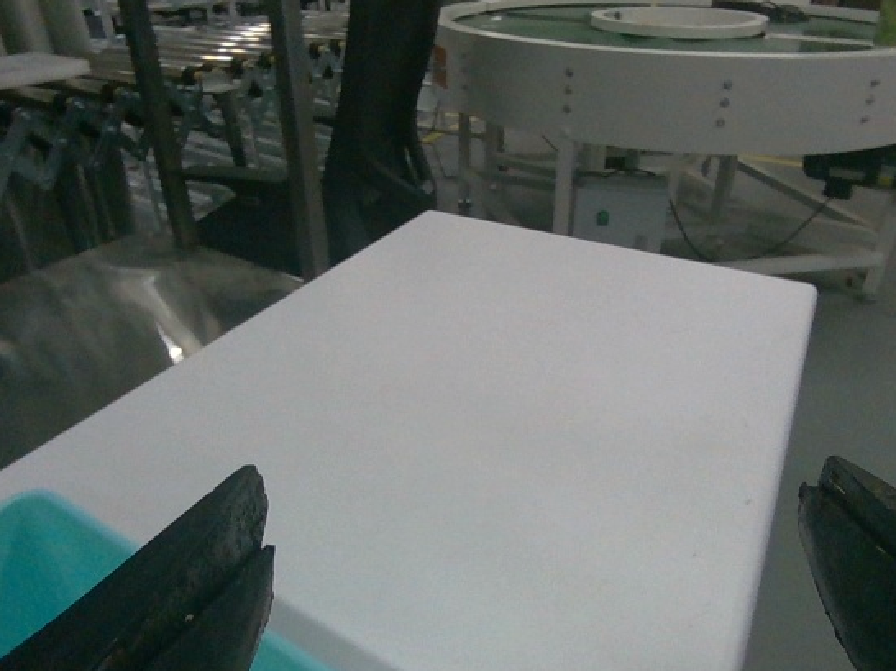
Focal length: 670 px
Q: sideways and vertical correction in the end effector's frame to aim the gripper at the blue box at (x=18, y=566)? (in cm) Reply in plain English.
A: The in-plane displacement from the gripper axis to the blue box at (x=18, y=566) amounts to 22.1cm to the left and 17.8cm down.
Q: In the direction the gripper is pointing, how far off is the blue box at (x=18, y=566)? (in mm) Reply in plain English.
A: For the fingertips to be even with the blue box at (x=18, y=566), the arm must advance 129mm.
